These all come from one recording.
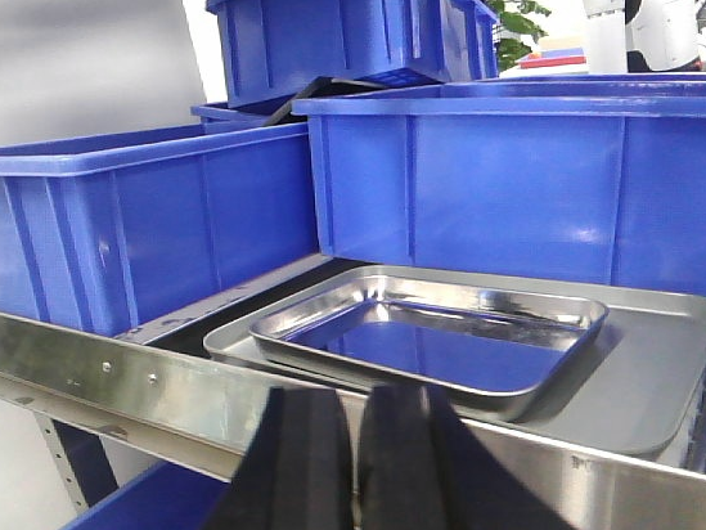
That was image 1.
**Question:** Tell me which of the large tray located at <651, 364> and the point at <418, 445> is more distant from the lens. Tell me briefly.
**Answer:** The large tray located at <651, 364> is the farther one.

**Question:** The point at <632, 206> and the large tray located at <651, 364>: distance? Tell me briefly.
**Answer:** Roughly 158 mm.

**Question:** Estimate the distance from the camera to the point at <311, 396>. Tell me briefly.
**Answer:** Close to 109 mm.

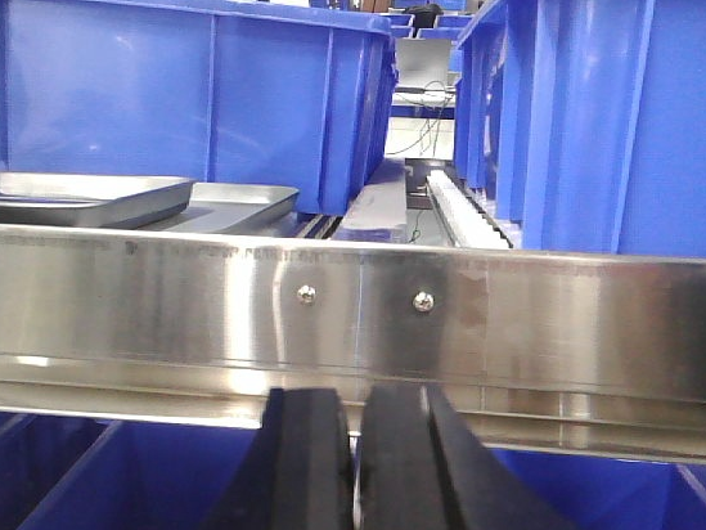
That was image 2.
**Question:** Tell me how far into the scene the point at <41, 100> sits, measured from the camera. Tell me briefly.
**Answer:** Roughly 557 mm.

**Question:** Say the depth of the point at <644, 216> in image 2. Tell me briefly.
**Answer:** Close to 312 mm.

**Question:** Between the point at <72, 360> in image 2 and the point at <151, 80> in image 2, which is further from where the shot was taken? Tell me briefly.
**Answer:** Looks like the point at <151, 80> in image 2.

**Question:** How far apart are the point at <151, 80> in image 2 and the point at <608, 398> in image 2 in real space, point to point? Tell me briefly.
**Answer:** Roughly 450 mm in a straight line.

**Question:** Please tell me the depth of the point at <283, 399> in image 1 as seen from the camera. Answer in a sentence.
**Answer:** The camera is 108 mm from the point at <283, 399> in image 1.

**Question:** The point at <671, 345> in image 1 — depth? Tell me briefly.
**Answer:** It's about 464 mm away.

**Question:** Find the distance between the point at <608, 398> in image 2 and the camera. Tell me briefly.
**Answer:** 288 mm or so.

